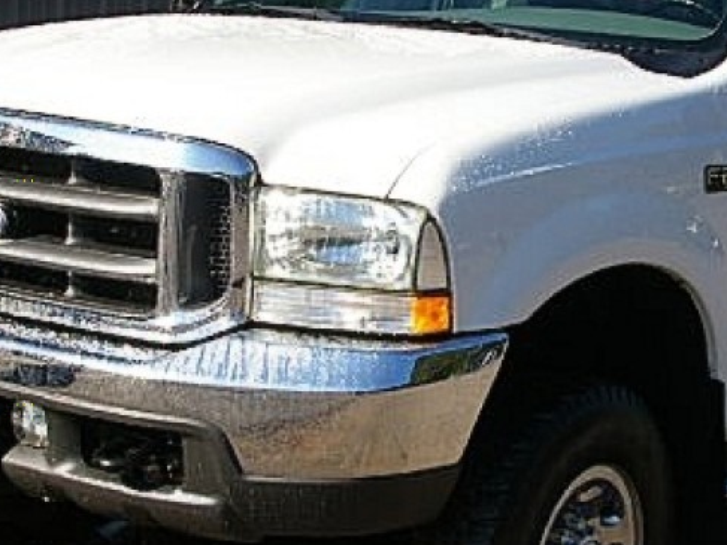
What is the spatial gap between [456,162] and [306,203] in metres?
0.32

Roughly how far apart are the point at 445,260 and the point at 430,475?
0.45m

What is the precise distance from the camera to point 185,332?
12.8 ft

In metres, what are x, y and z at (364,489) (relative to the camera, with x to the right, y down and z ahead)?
(0.00, 0.44, 3.86)

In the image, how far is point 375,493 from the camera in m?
3.87

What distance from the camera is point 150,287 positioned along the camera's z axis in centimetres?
395

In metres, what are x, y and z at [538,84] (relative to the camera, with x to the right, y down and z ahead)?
(0.41, -0.44, 4.38)

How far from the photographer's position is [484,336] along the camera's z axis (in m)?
3.94

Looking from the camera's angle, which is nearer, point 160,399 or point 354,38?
point 160,399

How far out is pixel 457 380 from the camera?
12.8ft

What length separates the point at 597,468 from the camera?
14.4 feet

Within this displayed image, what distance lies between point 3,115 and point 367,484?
1146 mm

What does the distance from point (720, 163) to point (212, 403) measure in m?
1.53

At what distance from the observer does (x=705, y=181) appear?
4578 millimetres

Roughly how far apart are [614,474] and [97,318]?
1.29 m

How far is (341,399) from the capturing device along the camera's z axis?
12.4 ft

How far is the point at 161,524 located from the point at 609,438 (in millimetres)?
1085

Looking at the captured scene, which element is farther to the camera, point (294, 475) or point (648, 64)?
point (648, 64)

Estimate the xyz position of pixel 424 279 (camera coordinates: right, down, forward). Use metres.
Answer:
(0.12, 0.02, 3.82)

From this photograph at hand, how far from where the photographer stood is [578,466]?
430 centimetres

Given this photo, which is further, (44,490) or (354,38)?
(354,38)
